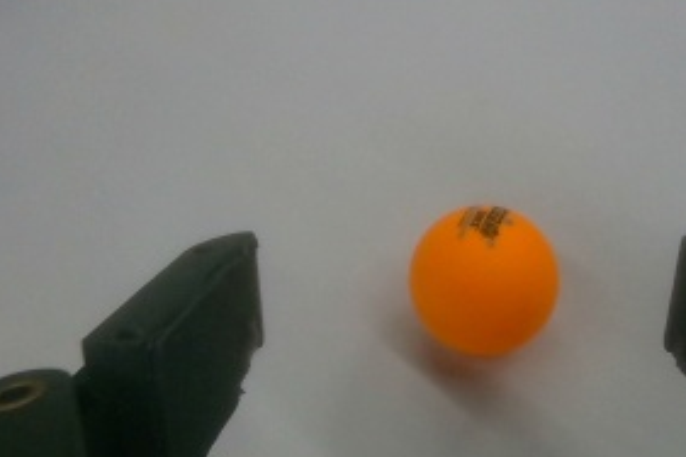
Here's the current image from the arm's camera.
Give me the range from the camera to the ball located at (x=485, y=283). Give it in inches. 5.1 in
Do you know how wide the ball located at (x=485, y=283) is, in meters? 0.039 m
